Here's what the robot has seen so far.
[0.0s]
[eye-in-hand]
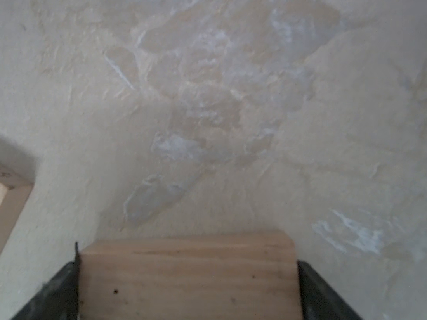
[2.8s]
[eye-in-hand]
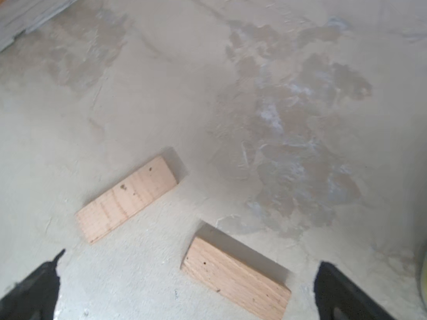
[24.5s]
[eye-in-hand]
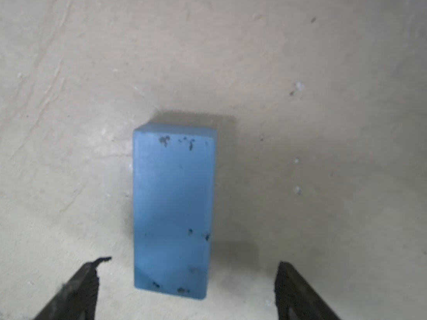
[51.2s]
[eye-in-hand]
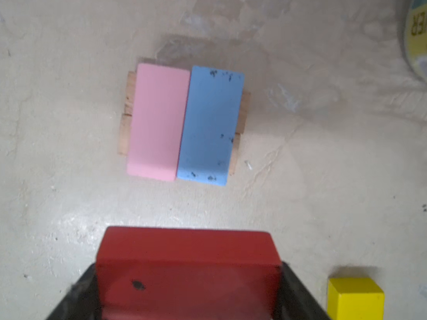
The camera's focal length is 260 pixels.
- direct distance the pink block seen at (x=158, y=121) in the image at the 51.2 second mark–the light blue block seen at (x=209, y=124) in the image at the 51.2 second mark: 3 cm
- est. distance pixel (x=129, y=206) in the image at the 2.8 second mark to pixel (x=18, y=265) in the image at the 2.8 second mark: 10 cm
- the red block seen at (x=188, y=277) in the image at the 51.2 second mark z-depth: 9 cm
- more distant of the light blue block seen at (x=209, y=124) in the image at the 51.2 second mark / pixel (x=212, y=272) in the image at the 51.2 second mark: the light blue block seen at (x=209, y=124) in the image at the 51.2 second mark
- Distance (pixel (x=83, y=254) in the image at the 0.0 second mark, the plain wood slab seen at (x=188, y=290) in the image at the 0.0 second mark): 4 cm
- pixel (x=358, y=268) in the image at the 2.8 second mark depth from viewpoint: 22 cm
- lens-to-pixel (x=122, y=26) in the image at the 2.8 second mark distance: 22 cm
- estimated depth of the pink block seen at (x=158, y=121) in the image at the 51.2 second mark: 14 cm
